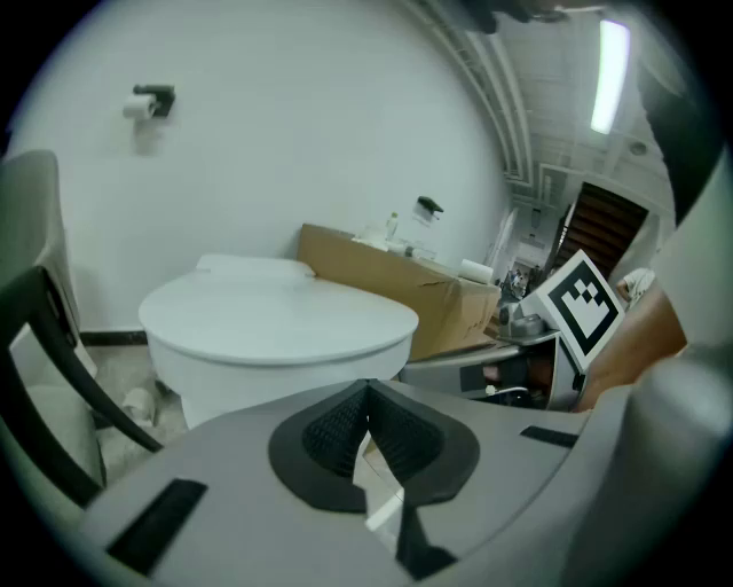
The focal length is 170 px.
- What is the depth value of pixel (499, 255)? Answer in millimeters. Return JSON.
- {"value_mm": 3182}
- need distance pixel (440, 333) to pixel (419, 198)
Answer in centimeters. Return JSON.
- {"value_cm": 124.2}
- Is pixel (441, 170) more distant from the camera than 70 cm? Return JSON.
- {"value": true}
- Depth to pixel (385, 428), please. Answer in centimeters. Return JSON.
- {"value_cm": 8.1}
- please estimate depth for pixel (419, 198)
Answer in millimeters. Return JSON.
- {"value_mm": 1206}
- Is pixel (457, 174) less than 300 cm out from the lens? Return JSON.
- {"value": true}
